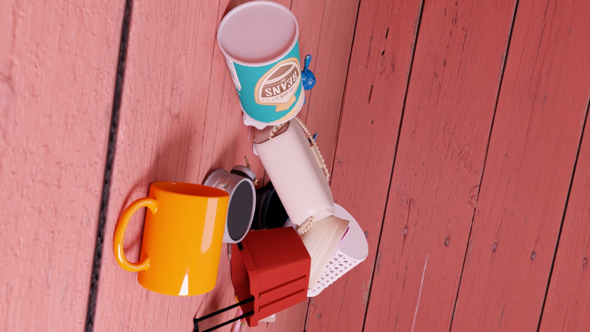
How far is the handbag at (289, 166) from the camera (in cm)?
77.8
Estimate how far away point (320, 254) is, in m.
0.781
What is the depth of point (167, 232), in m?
0.373
